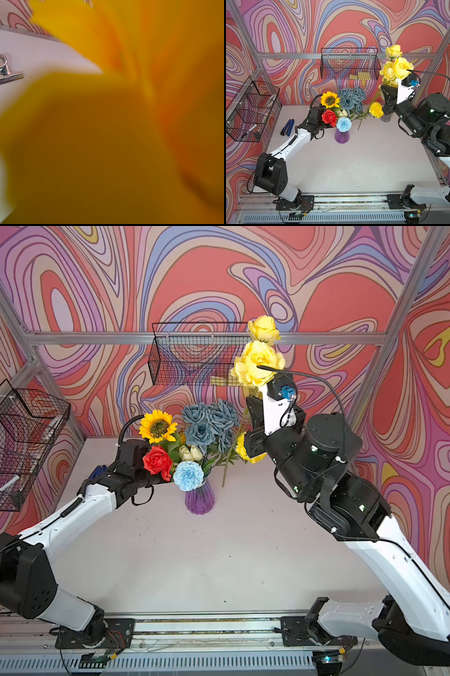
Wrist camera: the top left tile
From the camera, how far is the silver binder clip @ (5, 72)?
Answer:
240 mm
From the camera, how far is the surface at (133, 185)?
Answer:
101 mm
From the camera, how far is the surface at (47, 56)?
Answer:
327 mm
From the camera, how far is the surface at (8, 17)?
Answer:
281 mm
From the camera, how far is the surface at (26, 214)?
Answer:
55 mm
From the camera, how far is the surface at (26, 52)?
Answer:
292 mm
